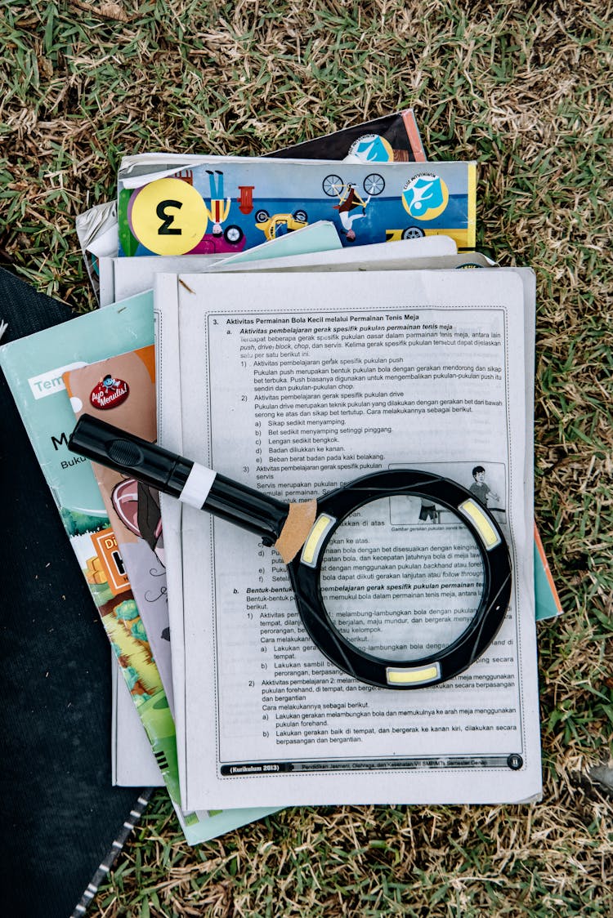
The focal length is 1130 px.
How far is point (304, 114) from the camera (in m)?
0.658
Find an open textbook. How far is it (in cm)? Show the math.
Location: (306, 442)
Endpoints: (346, 801), (350, 273)
Size in the image = sqrt((350 - 346)^2 + (801 - 273)^2) = 528 px
Actual size ≈ 28.9 cm
Distance = focal length * actual size / size in the image = 1130 * 28.9 / 528 = 61.9 cm
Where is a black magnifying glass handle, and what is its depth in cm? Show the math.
Location: (180, 476)
Endpoints: (73, 430), (281, 524)
Size in the image = sqrt((281 - 73)^2 + (524 - 430)^2) = 228 px
Actual size ≈ 11.9 cm
Distance = focal length * actual size / size in the image = 1130 * 11.9 / 228 = 59.0 cm
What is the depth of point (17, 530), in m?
0.636
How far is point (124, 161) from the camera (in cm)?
63.9
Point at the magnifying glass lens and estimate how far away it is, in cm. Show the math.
Location: (400, 577)
Endpoints: (356, 647), (447, 510)
Size in the image = sqrt((447 - 356)^2 + (647 - 510)^2) = 164 px
Actual size ≈ 8.7 cm
Distance = focal length * actual size / size in the image = 1130 * 8.7 / 164 = 59.9 cm
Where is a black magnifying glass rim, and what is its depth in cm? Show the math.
Location: (472, 631)
Endpoints: (400, 470), (407, 687)
Size in the image = sqrt((407 - 400)^2 + (687 - 470)^2) = 217 px
Actual size ≈ 11.3 cm
Distance = focal length * actual size / size in the image = 1130 * 11.3 / 217 = 58.8 cm
